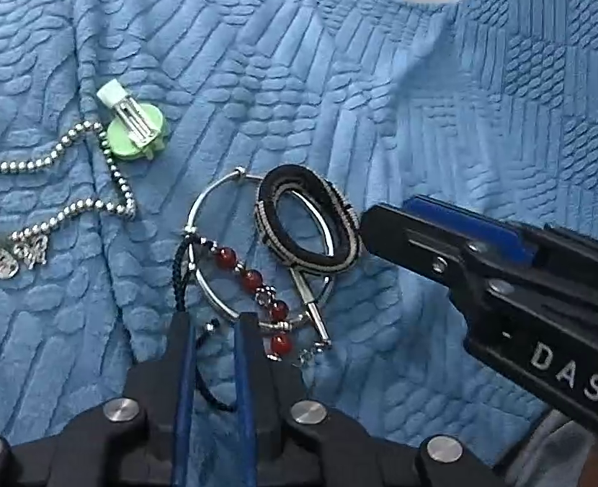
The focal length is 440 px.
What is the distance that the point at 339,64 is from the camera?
243mm

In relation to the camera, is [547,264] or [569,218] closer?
[547,264]

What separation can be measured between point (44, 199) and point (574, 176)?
384mm

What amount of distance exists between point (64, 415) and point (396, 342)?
5.13 inches

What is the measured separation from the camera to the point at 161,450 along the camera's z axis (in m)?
0.070

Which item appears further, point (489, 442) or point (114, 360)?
point (489, 442)

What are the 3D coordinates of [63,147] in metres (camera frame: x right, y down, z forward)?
(-0.083, -0.034, 0.138)

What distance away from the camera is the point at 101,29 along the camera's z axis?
0.170m

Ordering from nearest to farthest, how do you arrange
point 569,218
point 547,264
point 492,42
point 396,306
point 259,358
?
point 259,358 → point 547,264 → point 396,306 → point 569,218 → point 492,42

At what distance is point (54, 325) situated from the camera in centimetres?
11.9

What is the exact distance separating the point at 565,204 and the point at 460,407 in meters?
0.232

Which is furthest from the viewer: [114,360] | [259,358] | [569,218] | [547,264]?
[569,218]

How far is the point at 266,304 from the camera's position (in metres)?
0.157

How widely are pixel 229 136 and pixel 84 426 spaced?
0.458 feet

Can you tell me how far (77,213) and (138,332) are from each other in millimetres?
46

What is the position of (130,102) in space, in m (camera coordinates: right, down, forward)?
(-0.064, -0.054, 0.155)

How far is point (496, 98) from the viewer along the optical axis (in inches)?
14.04

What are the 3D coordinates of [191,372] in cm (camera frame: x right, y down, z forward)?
(-2.3, 2.9, 9.4)

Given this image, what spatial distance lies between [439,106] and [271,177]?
0.601 feet

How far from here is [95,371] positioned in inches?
4.71

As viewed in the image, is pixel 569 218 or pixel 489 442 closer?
pixel 489 442

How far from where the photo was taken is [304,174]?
7.00 inches

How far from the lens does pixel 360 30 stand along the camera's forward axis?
0.287m
